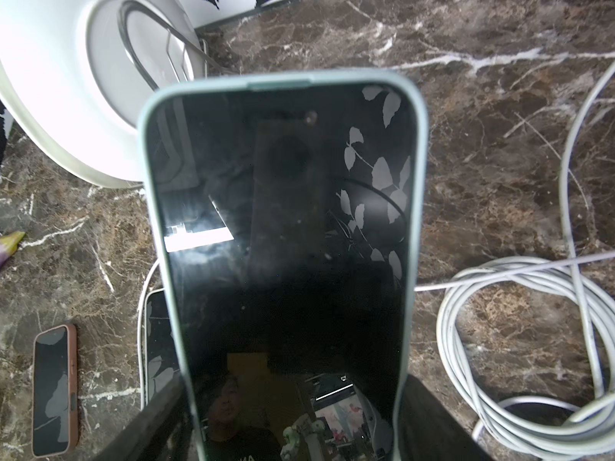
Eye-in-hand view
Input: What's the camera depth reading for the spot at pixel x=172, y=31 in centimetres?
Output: around 23.7 centimeters
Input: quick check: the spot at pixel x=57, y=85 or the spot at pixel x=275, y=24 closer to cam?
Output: the spot at pixel x=57, y=85
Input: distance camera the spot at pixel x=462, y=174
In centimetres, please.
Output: around 26.2 centimeters
